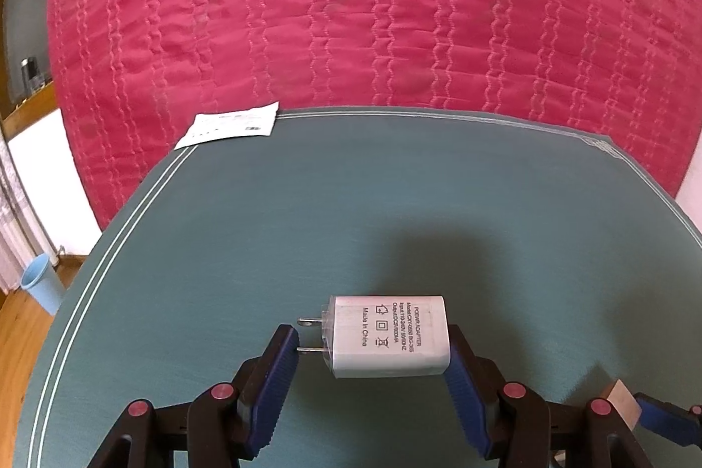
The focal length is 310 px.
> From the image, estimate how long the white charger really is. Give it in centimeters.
4.7
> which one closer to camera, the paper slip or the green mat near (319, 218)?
green mat
